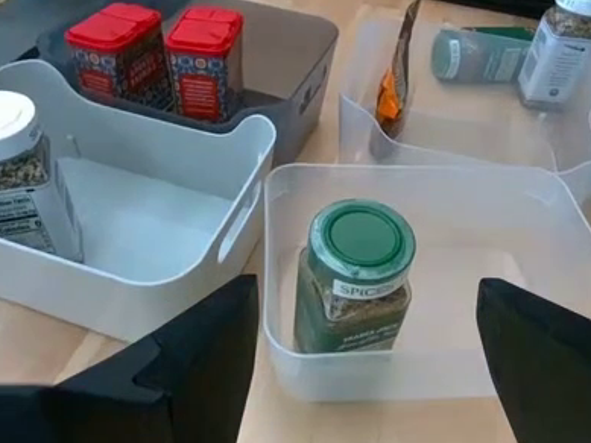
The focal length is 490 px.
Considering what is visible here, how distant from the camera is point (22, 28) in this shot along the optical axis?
215.3 cm

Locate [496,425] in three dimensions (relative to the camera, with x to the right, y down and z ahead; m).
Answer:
(0.109, 0.111, 0.263)

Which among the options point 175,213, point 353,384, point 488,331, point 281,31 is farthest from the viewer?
point 281,31

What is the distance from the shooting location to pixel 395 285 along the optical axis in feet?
0.654

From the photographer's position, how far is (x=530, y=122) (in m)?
0.450

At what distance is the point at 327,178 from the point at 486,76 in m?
0.275

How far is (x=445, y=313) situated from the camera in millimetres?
308

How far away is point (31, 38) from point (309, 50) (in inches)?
83.61

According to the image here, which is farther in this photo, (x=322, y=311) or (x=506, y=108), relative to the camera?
(x=506, y=108)

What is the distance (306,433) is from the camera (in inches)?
10.10

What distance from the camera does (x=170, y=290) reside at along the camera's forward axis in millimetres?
226

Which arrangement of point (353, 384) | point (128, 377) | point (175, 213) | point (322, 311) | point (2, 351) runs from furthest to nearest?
point (175, 213) > point (2, 351) > point (353, 384) > point (322, 311) > point (128, 377)

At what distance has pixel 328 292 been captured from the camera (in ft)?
0.661

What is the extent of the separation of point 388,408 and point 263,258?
4.82 inches

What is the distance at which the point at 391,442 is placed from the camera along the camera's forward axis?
0.255 m

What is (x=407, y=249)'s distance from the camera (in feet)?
0.656

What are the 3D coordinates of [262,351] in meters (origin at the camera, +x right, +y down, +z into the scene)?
(-0.019, 0.075, 0.287)

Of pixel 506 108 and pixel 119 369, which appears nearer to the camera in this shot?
pixel 119 369

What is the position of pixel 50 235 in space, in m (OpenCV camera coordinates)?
(-0.139, 0.008, 0.284)

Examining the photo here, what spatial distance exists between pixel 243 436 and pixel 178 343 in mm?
205

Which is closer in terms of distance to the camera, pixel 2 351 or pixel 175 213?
pixel 2 351

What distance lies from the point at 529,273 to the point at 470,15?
399mm

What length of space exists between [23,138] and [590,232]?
0.308 metres
